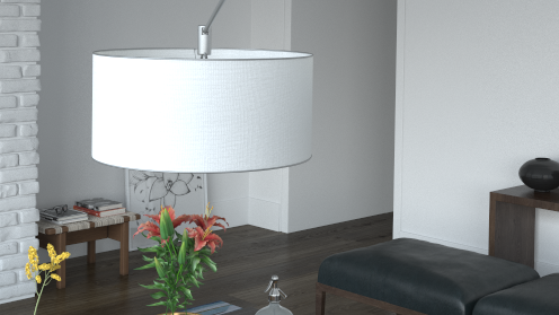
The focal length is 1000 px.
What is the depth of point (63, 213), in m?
5.623
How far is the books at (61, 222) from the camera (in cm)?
563.7
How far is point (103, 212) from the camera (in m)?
5.822
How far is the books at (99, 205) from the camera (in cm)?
584.2
